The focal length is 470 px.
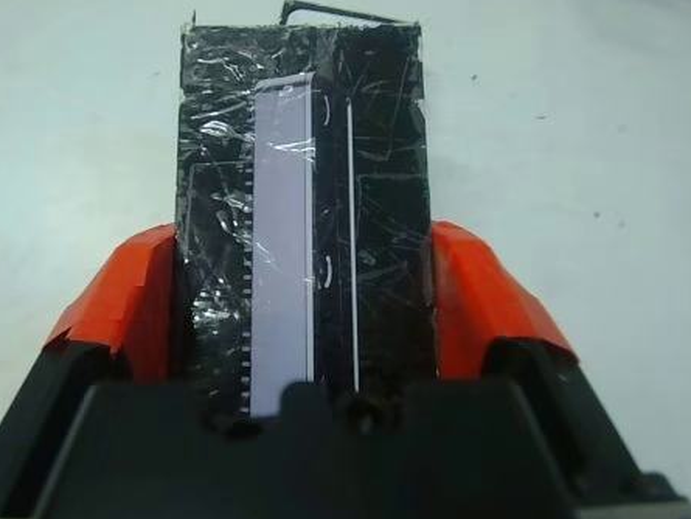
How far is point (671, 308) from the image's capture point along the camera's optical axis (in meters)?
0.166

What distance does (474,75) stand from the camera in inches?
8.13

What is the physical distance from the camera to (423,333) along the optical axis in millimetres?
109

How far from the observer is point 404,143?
122mm

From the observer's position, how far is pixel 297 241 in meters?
0.111

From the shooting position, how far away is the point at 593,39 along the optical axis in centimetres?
23.6

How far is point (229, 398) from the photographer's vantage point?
101 millimetres

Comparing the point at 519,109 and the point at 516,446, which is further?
the point at 519,109

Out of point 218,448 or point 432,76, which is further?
point 432,76

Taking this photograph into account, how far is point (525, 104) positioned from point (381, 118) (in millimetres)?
107

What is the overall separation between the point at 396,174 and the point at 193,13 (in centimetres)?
13.3

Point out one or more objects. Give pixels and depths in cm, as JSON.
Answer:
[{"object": "lid", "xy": [303, 168], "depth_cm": 11.6}]

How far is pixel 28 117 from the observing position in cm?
15.2

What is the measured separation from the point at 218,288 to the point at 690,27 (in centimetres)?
28.6

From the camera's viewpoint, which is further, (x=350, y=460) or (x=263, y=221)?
(x=263, y=221)

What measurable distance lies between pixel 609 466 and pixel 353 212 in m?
0.073

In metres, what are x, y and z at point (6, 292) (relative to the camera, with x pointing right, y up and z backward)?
(-0.094, -0.009, -0.122)

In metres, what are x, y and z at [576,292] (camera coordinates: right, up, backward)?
(0.076, -0.011, -0.161)
